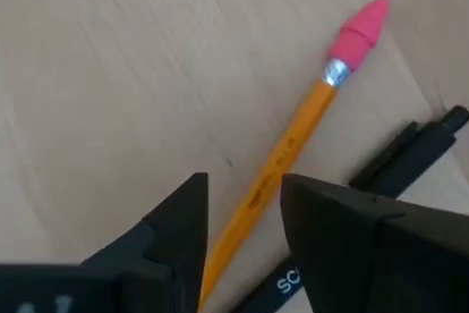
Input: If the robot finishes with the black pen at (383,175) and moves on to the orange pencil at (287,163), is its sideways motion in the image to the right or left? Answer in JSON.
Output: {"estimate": "left"}
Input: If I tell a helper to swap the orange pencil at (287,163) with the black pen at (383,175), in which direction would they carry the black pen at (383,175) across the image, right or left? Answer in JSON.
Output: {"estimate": "left"}
